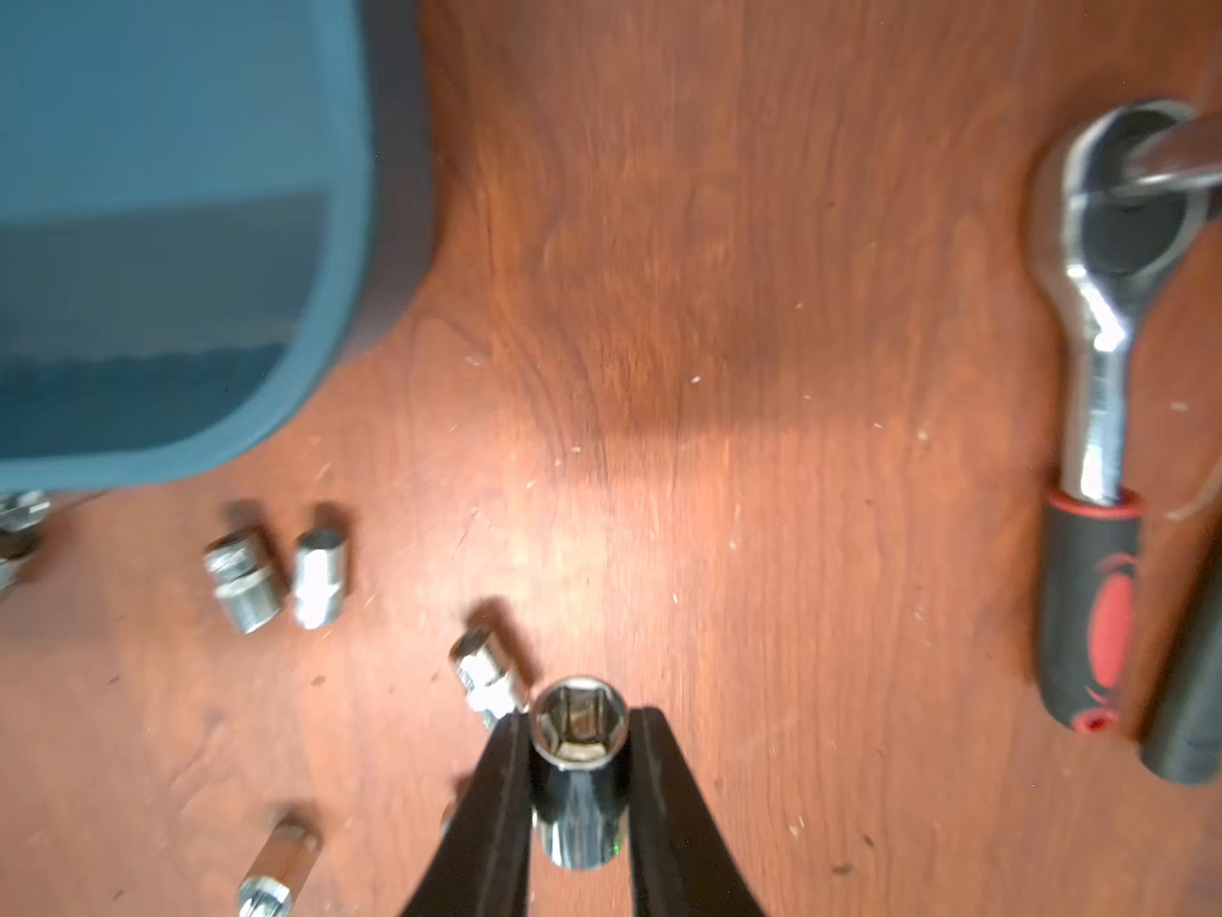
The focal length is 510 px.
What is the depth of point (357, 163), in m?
0.071
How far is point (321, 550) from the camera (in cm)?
15.2
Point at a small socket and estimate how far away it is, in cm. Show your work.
Location: (320, 575)
Edge pixels: (317, 628), (321, 527)
Apparent span = sqrt((321 - 317)^2 + (628 - 527)^2) = 101 px
Actual span: about 2.9 cm
Depth = focal length * actual span / apparent span = 510 * 2.9 / 101 = 14.6 cm
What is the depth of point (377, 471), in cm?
15.6
